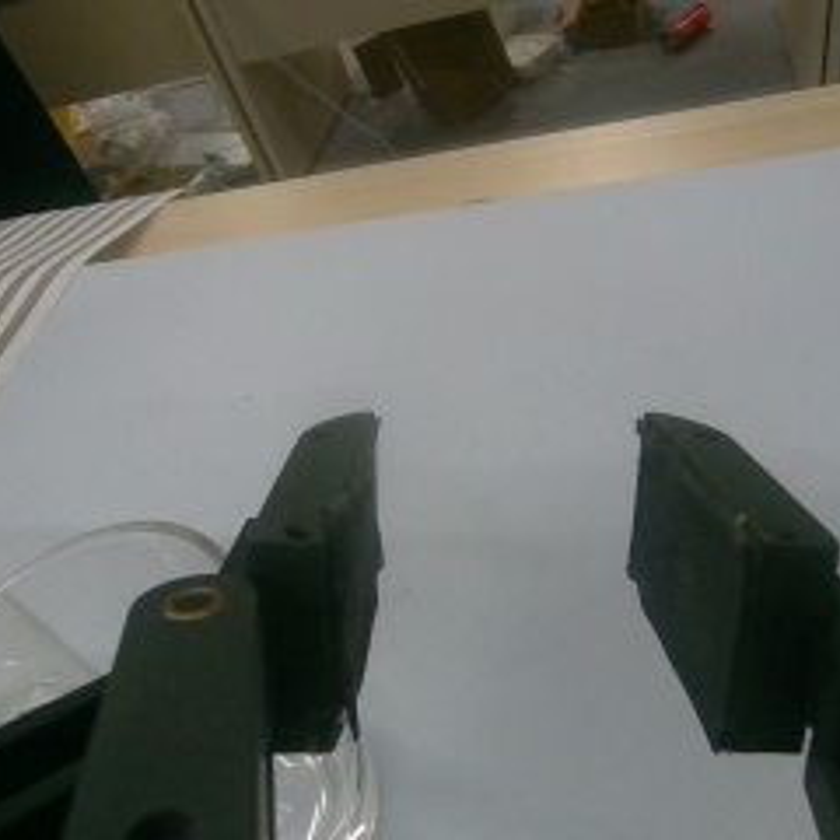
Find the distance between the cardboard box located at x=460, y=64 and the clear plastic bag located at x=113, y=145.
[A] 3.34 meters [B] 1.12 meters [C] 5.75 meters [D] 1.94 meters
B

